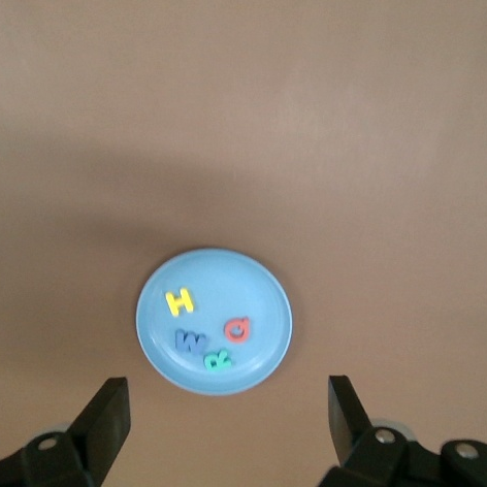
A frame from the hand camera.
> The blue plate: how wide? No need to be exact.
0.20 m
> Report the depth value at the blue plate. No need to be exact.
0.52 m
